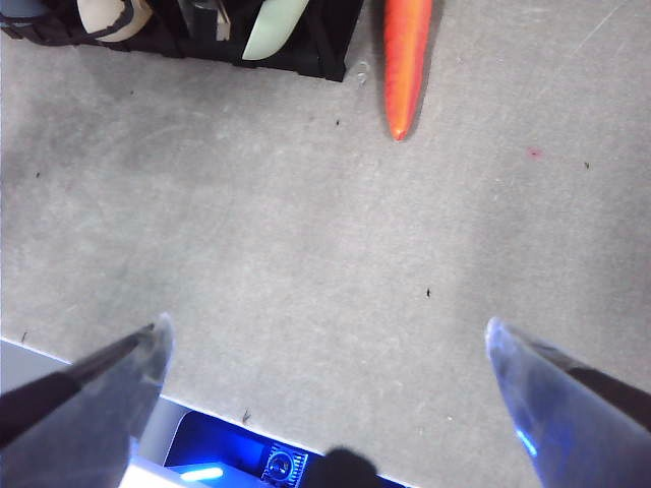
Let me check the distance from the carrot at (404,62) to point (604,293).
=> 22.5 cm
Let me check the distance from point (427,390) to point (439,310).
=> 5.6 cm
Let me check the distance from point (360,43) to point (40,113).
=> 33.1 cm
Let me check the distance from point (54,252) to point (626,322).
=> 45.7 cm
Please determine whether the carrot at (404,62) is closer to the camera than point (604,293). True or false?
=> false
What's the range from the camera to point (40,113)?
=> 46.8 cm
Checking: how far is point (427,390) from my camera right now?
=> 31.5 cm
